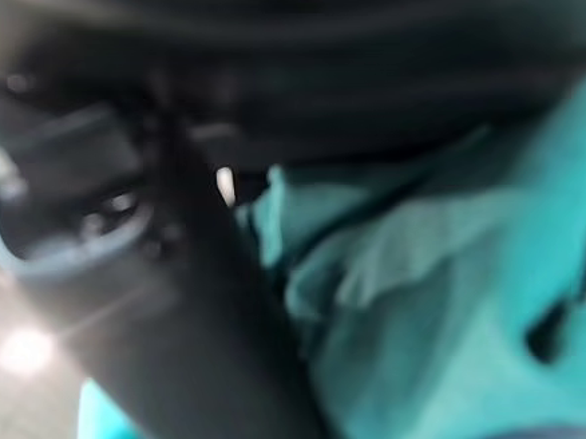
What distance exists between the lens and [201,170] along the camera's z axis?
0.066 m

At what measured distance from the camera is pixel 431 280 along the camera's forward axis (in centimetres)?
7.3

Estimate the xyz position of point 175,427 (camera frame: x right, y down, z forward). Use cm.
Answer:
(-2.2, 3.8, 7.2)

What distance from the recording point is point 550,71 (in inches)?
2.46

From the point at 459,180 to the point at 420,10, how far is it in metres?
0.034

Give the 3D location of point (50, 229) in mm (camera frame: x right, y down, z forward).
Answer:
(-37, 2, 64)

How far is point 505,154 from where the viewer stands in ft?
0.238

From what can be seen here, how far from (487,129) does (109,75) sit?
6.3cm

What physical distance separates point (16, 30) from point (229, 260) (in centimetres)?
4.0

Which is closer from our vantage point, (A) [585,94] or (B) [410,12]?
(B) [410,12]

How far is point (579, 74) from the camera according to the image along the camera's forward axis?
0.212ft

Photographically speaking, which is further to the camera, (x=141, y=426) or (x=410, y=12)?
(x=141, y=426)

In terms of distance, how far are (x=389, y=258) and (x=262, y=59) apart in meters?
0.041

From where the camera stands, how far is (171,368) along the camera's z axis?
66 millimetres

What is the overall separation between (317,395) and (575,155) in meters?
0.066

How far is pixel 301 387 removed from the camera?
0.078 m

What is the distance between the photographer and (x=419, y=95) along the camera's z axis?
0.210 feet

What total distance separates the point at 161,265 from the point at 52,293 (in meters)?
0.016

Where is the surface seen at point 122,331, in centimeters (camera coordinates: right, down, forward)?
(-2.6, 1.7, 6.2)

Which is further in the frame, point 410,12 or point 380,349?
point 380,349

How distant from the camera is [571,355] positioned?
62mm
